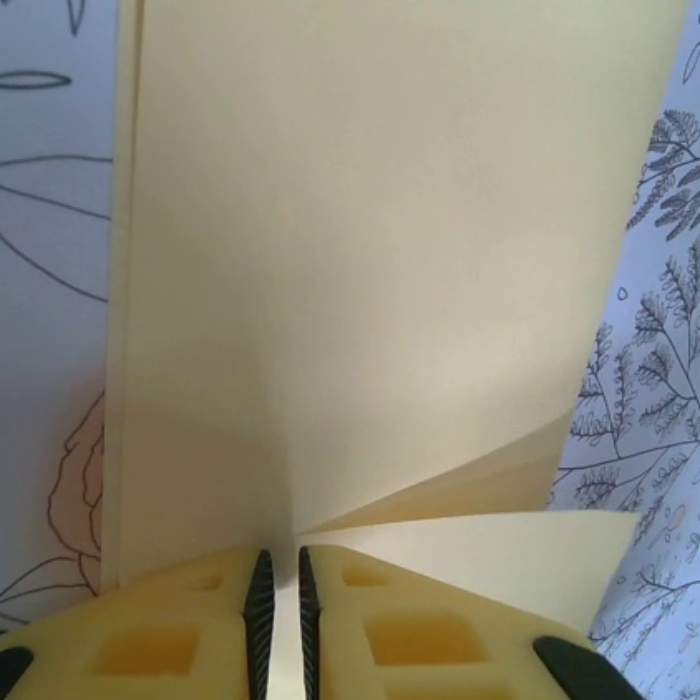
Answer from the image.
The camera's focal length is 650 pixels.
* **sideways and up-down fingertip shift to the paper at x=390, y=136:** Right: 1.3 cm; up: 5.9 cm.
* **viewer distance to the paper at x=390, y=136:** 8.1 cm.
